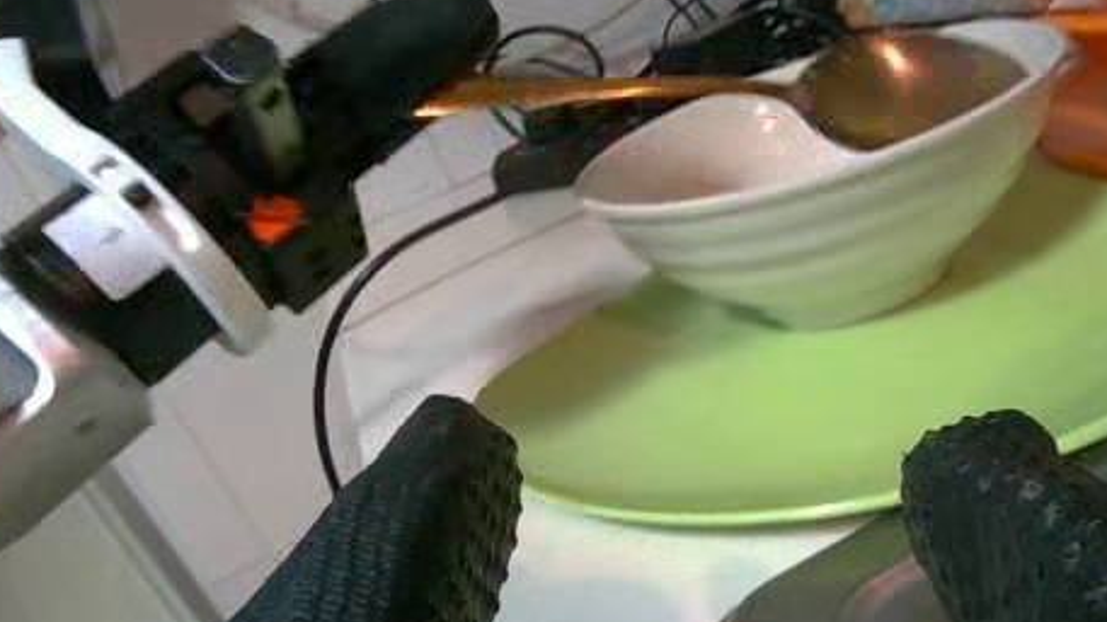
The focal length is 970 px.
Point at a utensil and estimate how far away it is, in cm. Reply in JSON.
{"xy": [873, 90], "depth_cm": 33.7}
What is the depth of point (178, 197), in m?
0.226
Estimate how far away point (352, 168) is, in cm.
26.4
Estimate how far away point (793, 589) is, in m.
0.213
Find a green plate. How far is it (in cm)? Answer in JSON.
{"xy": [1093, 301], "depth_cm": 27.0}
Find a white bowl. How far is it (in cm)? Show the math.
Position in the image: (798, 228)
Edges: (635, 251), (1035, 136)
Apparent span = √((1035 − 635)² + (251 − 136)²) = 416 px
Actual span ≈ 11.6 cm
Depth = focal length × actual span / apparent span = 970 × 11.6 / 416 = 27.0 cm
